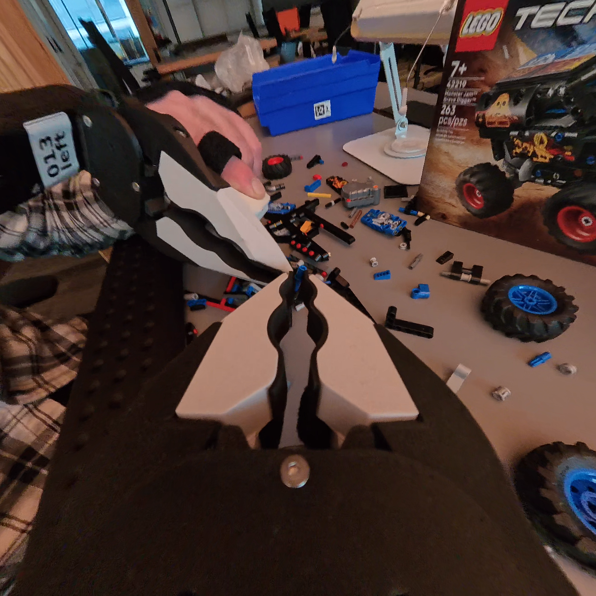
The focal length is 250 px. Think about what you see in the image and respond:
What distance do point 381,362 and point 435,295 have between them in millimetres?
197

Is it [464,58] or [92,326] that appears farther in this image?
[92,326]

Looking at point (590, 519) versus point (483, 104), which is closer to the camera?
point (590, 519)

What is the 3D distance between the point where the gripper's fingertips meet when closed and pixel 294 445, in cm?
12.2

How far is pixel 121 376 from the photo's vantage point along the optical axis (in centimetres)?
21.4

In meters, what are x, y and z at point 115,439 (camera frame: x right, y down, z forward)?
(-0.042, 0.033, 0.058)

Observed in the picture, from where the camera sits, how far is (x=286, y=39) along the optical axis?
373.7 cm

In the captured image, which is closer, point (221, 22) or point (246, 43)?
point (246, 43)

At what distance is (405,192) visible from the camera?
36.3 centimetres

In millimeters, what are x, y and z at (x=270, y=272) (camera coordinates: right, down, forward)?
(-19, -18, 172)

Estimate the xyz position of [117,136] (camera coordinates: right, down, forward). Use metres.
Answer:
(-0.108, -0.097, 0.149)

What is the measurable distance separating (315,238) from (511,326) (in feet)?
0.727

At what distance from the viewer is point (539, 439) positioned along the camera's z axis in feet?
0.518

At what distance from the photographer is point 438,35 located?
0.920ft

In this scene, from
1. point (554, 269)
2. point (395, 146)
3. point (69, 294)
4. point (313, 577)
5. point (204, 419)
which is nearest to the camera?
point (313, 577)

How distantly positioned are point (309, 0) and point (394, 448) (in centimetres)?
680.3

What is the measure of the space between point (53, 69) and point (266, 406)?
0.980 m

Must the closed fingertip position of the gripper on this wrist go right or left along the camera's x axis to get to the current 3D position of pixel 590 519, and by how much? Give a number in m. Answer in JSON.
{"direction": "right", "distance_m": 0.141}

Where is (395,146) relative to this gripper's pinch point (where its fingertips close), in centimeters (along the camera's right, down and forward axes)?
(17.4, -25.8, 29.7)

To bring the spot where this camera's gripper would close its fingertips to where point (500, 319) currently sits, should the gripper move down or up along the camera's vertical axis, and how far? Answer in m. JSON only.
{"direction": "down", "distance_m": 0.032}

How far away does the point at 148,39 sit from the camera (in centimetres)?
359.0

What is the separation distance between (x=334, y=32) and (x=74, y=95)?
297.4cm

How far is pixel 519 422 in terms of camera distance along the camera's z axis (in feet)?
0.543

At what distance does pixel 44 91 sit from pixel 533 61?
33.3cm

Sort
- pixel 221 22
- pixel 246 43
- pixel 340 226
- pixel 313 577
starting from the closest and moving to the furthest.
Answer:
1. pixel 313 577
2. pixel 340 226
3. pixel 246 43
4. pixel 221 22

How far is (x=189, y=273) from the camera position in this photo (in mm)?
323

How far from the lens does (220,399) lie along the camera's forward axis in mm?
67
